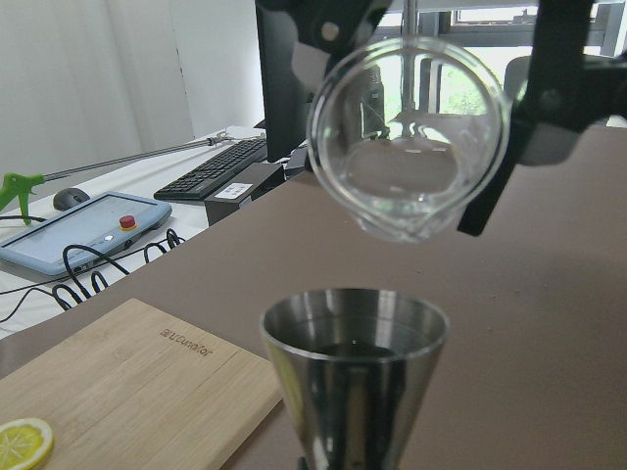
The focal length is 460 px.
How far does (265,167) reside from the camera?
108.0 cm

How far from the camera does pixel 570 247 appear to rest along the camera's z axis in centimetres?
60.3

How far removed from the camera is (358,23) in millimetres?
147

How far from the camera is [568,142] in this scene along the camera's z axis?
145 mm

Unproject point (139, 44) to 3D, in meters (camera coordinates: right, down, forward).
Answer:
(-0.837, -0.927, 2.182)

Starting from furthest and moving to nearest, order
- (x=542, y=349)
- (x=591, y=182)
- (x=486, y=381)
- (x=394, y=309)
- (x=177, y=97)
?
1. (x=177, y=97)
2. (x=591, y=182)
3. (x=542, y=349)
4. (x=486, y=381)
5. (x=394, y=309)

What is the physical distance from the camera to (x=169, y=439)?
362 millimetres

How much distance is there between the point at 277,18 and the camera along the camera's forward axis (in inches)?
32.23

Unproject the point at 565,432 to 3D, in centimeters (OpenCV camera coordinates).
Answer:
(20.0, 15.5, 36.1)

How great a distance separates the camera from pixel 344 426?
0.105 metres

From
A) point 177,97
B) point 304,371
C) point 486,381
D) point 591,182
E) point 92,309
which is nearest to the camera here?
point 304,371

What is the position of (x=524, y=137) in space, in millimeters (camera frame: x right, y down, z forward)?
(65, -31, 140)

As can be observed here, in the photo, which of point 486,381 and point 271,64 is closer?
point 486,381

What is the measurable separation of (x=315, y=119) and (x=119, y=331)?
0.443 meters

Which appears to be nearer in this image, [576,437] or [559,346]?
[576,437]

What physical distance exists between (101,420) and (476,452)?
30.6cm

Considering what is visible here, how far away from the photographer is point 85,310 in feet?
1.788

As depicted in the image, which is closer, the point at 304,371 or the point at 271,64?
the point at 304,371

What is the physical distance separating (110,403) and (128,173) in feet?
3.291

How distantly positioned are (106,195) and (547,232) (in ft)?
3.072

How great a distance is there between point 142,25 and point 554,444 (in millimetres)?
2340

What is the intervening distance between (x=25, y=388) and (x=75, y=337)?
0.232 ft

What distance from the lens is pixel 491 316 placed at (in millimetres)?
491
